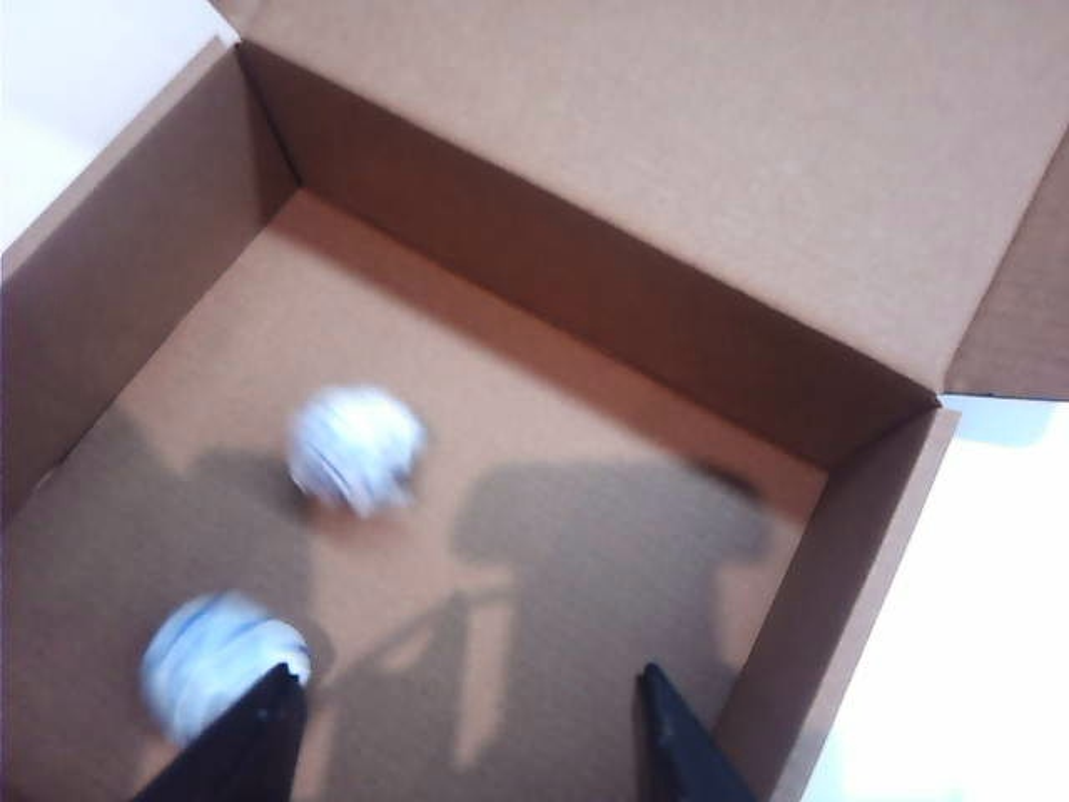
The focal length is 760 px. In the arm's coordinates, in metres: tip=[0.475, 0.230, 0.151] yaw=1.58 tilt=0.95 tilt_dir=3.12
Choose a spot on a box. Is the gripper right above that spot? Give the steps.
Box: pixel (673, 258)
Going straight down, the gripper lands at: (494, 707)
Offset right in the picture ≈ 0.039 m
Offset up in the picture ≈ 0.097 m
Picture right, in the arm's axes = (cos(yaw), sin(yaw)) = (cos(1.58), sin(1.58)) = (-0.009, 1.000)
Picture up, in the arm's axes = (-sin(yaw), cos(yaw)) = (-1.000, -0.009)
Move = offset right × picture right + offset up × picture up = 0.039 × (-0.009, 1.000) + 0.097 × (-1.000, -0.009) = (-0.097, 0.038) m
Target = tip + move = (0.475, 0.230) + (-0.097, 0.038) = (0.378, 0.268) m
Distance to move = √((-0.097)² + 0.038²) = 0.104 m
Lined up (within 0.02 m)? 0.104 ≥ 0.02, so no
